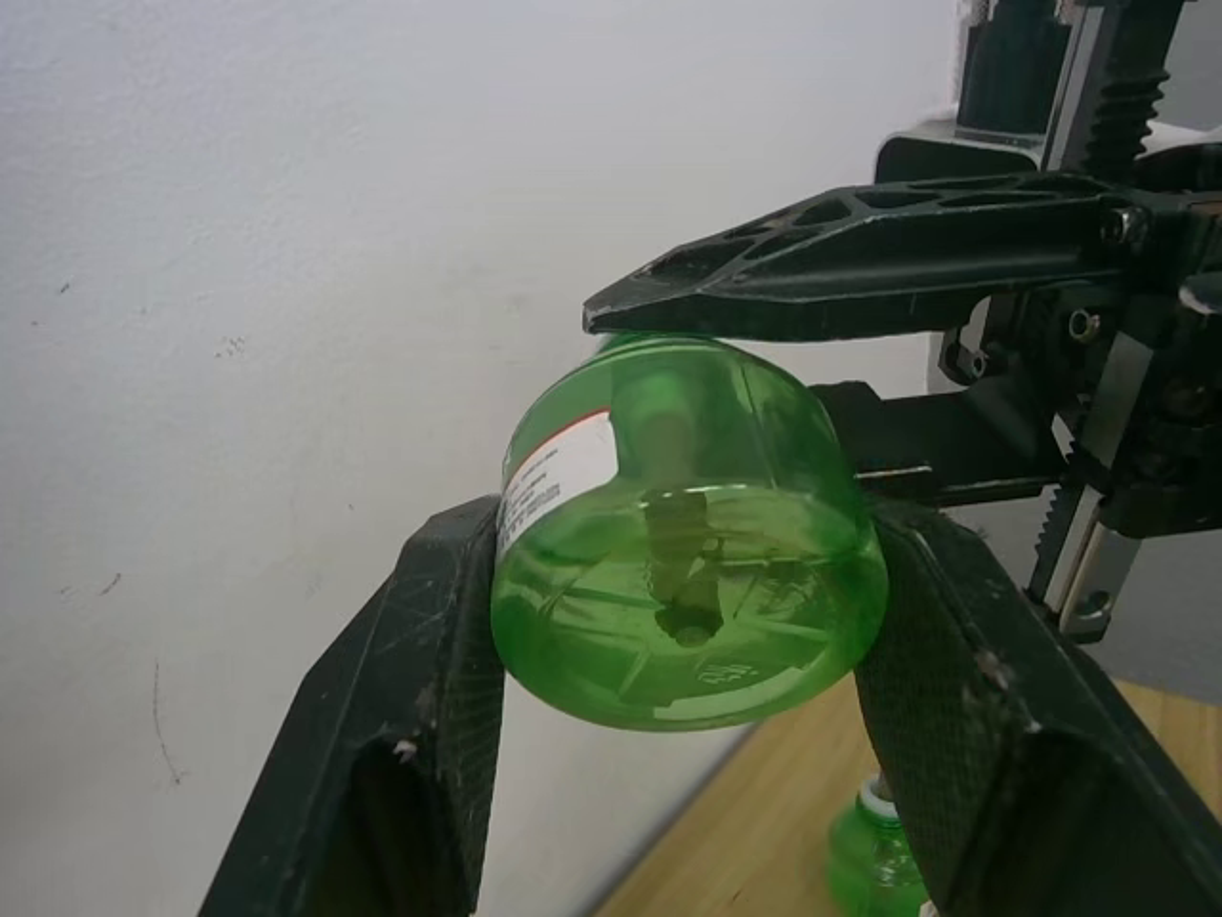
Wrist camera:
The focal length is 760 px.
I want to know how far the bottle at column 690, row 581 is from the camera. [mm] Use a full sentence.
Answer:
The bottle at column 690, row 581 sits 74 mm from the camera.
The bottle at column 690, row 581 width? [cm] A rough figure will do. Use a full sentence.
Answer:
Edge to edge, the bottle at column 690, row 581 spans 4 cm.
